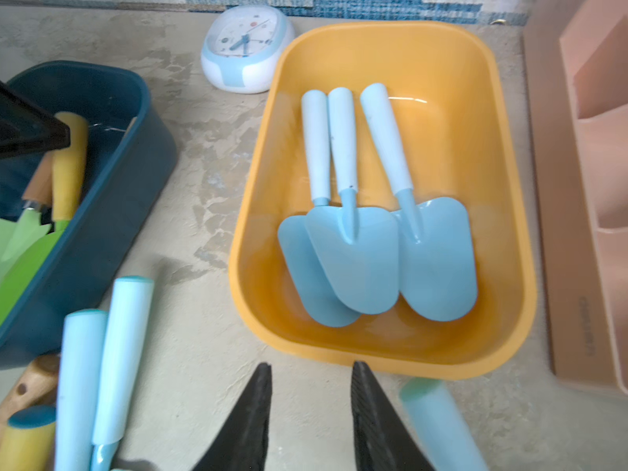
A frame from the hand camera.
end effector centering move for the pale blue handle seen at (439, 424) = 6 centimeters right and 5 centimeters down
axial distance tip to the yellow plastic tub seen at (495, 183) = 11 centimeters
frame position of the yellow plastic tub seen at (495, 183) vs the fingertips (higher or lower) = higher
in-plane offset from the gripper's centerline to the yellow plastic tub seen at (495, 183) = 12 centimeters right and 4 centimeters up
